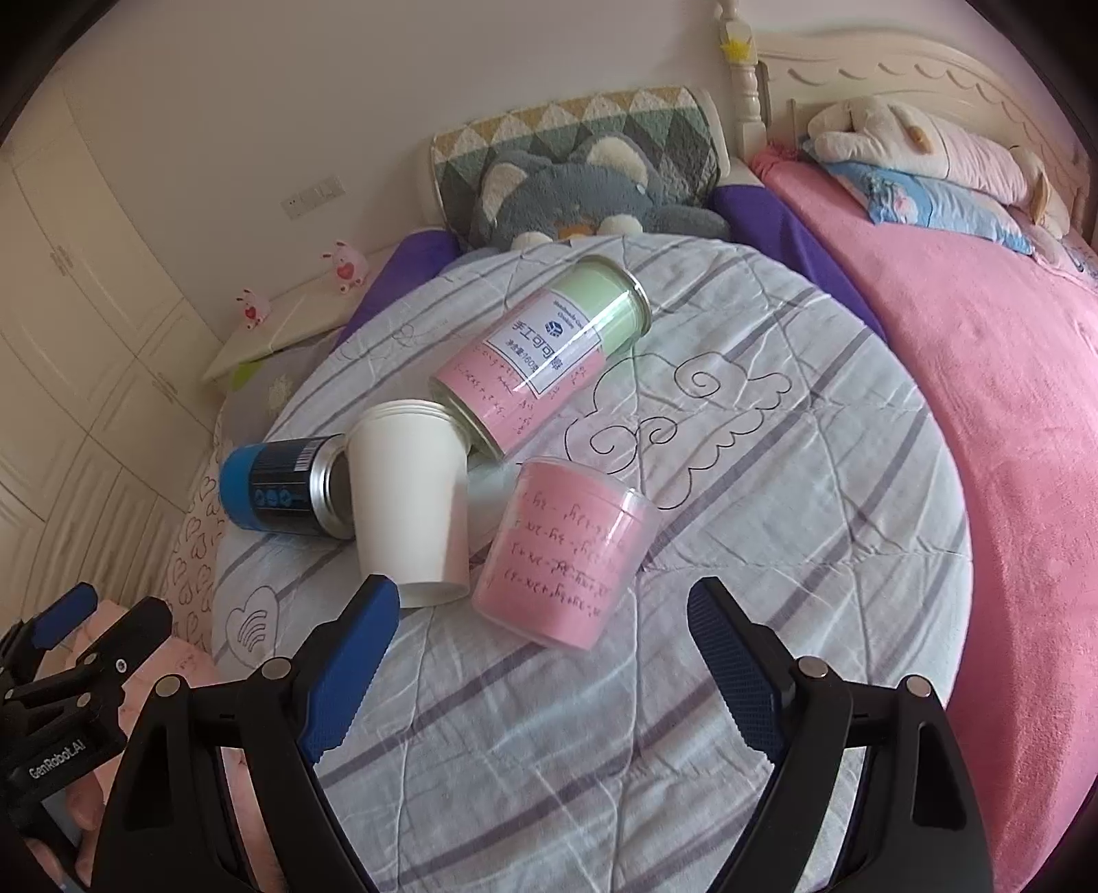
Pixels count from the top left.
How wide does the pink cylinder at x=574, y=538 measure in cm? ~5.7 cm
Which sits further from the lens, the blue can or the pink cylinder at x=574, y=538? the blue can
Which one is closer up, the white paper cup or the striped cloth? the striped cloth
